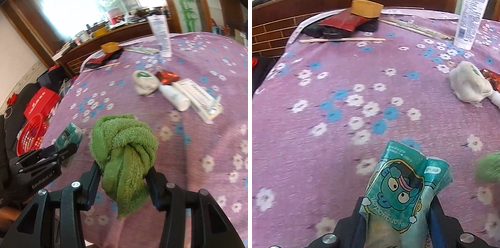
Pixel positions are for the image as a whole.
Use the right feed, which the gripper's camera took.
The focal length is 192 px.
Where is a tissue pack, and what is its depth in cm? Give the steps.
Pixel: (399, 212)
Edge pixels: (362, 200), (427, 222)
Size in the image = √((427 − 362)² + (222 − 200)²) = 69 px
True size ≈ 3.9 cm
Distance from the camera = focal length × true size / size in the image = 192 × 3.9 / 69 = 10.9 cm
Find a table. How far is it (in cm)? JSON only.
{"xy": [324, 144], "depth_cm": 20.6}
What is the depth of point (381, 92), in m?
0.263
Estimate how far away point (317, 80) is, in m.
0.274
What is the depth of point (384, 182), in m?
0.112
